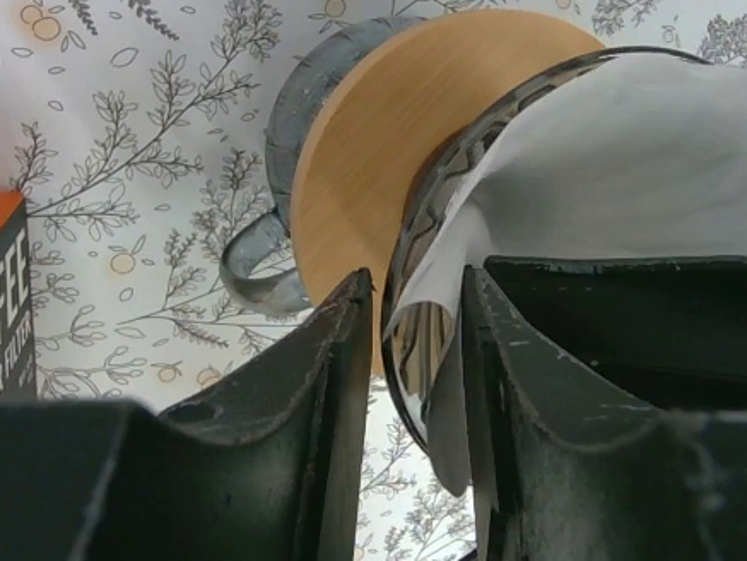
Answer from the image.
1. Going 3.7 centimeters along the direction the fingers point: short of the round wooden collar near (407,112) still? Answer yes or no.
yes
